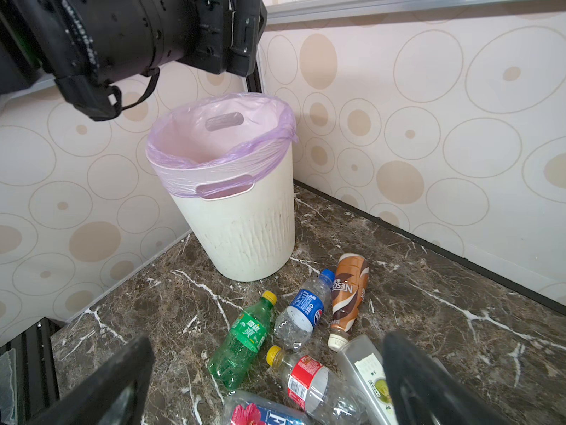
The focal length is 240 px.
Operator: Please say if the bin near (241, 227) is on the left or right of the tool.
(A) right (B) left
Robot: B
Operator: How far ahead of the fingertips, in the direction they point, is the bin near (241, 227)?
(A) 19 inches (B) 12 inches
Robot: B
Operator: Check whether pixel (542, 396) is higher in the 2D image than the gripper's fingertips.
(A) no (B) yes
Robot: A
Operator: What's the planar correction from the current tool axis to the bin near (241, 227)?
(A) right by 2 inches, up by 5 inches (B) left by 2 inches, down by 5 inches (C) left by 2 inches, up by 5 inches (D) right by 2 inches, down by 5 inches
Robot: B
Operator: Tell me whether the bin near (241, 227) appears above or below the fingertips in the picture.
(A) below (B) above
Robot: B
